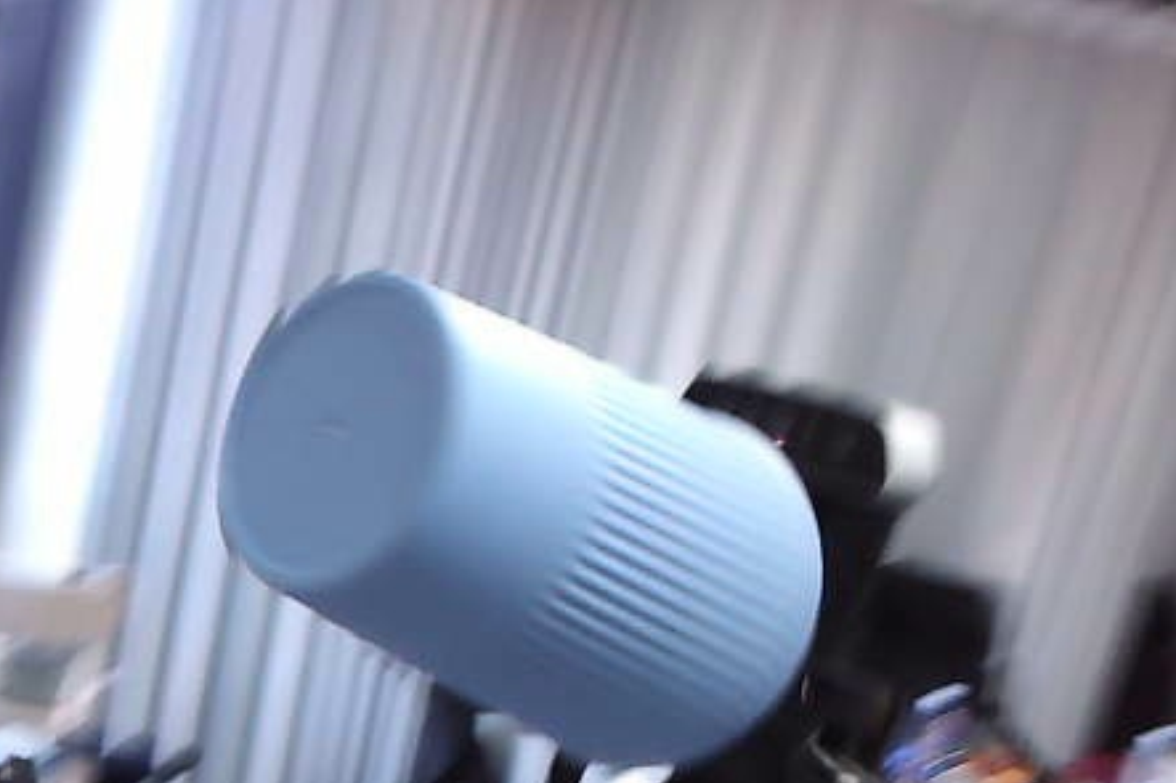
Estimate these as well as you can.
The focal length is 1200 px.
Query: I need the width of the ribbed blue plastic cup at pixel [574, 545].
Result: 7.4 cm.
Query: How long do you think the ribbed blue plastic cup at pixel [574, 545] is?
Result: 13.2 cm.
Query: What's the camera depth reading for the ribbed blue plastic cup at pixel [574, 545]?
Result: 23.3 cm.
